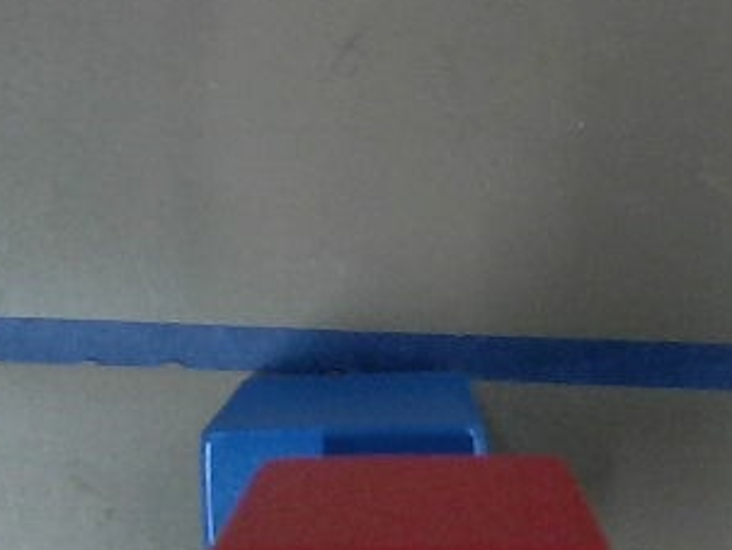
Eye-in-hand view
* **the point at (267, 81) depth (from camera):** 0.24 meters.
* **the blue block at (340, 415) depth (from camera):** 0.21 meters.
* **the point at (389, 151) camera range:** 0.24 meters.
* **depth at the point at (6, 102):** 0.24 meters.
